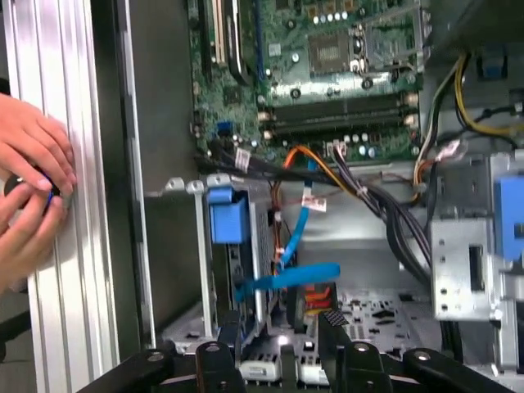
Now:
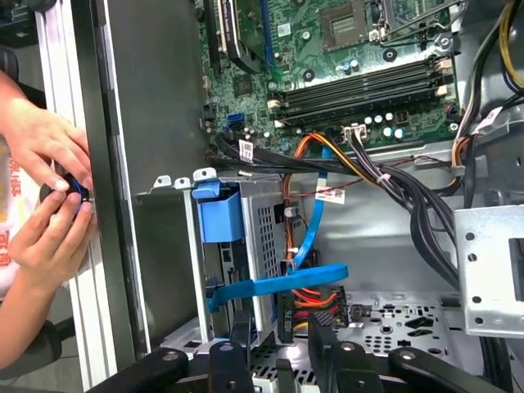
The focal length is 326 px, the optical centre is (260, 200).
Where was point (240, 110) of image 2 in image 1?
[228, 119]
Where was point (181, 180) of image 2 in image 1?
[194, 184]
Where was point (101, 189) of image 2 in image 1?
[113, 189]
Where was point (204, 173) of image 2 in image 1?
[218, 179]
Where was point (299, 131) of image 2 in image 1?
[285, 143]
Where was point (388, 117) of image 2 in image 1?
[364, 138]
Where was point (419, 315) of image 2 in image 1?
[381, 308]
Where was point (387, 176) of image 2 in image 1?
[365, 189]
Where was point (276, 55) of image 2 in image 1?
[267, 72]
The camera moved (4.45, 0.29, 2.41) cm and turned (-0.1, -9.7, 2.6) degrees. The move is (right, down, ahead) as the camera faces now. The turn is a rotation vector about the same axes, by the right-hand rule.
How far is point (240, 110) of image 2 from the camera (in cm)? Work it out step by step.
Same point in image 1: (228, 119)
Lens distortion: small
Corrected for the turn = (228, 119) rotated by (0.1, 9.7, -2.6) degrees = (280, 119)
Disparity in x = 280 - 240 = 40 px
Pixels from centre = 280 - 260 = 20 px
Depth = (focal length * move right - pixels from centre * move ahead) / disparity = (326 * 4.45 - 20 * 2.41) / 40 = (1450.7 - 48.2) / 40 = 1402.5 / 40 = 35.1 cm
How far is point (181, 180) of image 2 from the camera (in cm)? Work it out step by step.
Same point in image 1: (194, 184)
Lens distortion: small
Corrected for the turn = (194, 184) rotated by (0.1, 9.7, -2.6) degrees = (249, 185)
Disparity in x = 249 - 181 = 68 px
Pixels from centre = 249 - 260 = -11 px
Depth = (focal length * move right - pixels from centre * move ahead) / disparity = (326 * 4.45 - (-11) * 2.41) / 68 = (1450.7 - (-26.51)) / 68 = 1477.21 / 68 = 21.7 cm
